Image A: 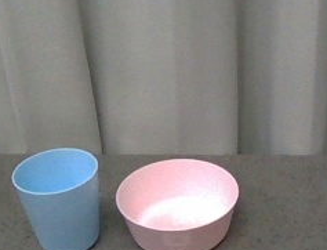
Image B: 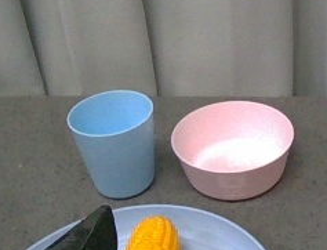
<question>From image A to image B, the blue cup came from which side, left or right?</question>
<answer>left</answer>
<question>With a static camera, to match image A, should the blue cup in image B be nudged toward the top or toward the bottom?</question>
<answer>toward the bottom</answer>
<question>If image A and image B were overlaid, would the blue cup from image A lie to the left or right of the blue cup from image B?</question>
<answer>left</answer>
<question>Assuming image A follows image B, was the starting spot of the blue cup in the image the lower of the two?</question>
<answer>no</answer>
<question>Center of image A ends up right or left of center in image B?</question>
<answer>right</answer>
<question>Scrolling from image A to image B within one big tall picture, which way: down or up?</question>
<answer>down</answer>
